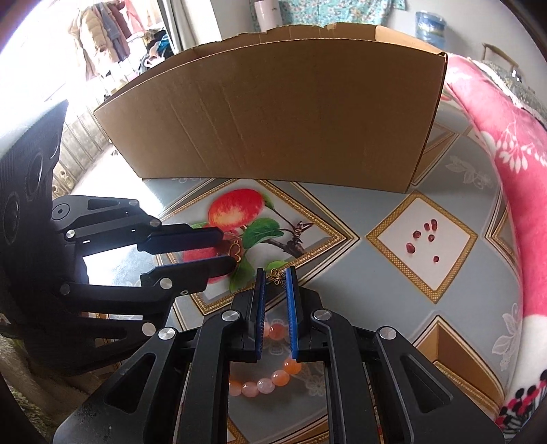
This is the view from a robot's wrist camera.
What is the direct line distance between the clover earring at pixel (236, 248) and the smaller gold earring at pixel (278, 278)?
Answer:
It comes to 47 millimetres.
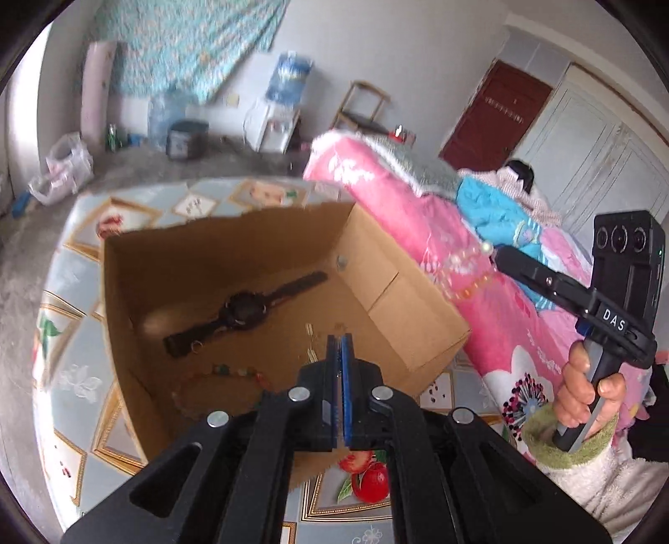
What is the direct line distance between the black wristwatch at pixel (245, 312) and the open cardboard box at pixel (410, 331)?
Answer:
It comes to 193 millimetres.
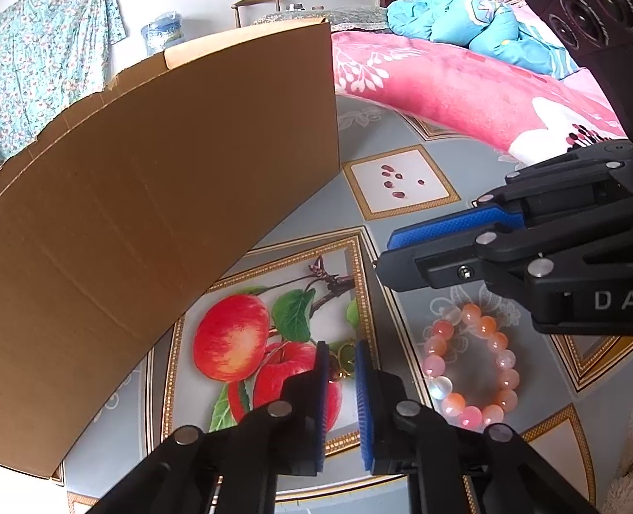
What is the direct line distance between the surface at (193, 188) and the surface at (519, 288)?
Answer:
It comes to 128 millimetres.
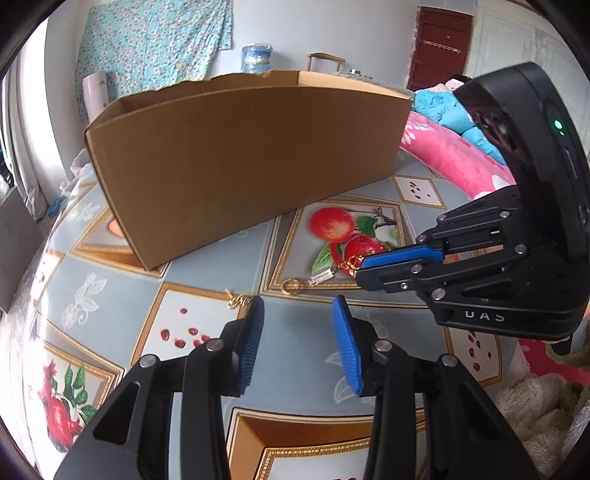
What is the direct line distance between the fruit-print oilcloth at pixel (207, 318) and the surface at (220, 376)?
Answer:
It comes to 77 millimetres.
